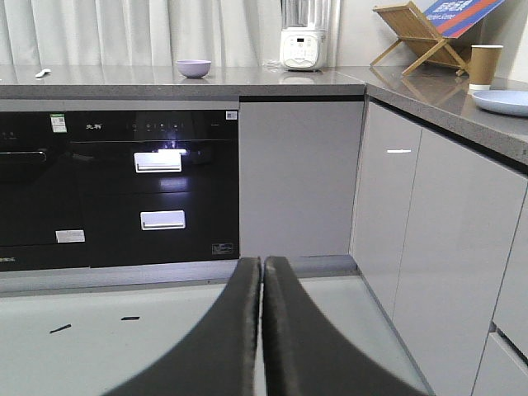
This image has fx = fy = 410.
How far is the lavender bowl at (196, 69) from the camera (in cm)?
151.2
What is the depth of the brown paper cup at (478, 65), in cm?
121.5
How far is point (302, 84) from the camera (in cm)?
145.1
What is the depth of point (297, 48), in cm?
176.0
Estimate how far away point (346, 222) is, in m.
1.693
